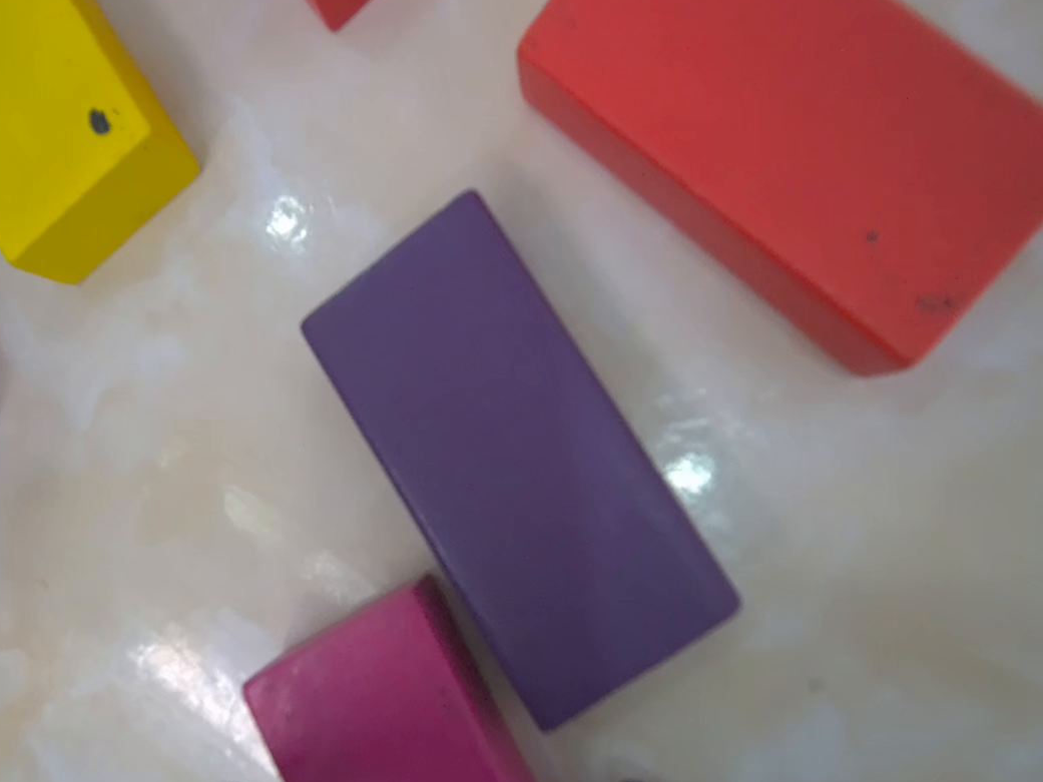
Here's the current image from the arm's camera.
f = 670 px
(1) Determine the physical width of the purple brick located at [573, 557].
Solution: 2.9 cm.
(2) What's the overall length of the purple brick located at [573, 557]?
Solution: 5.9 cm.
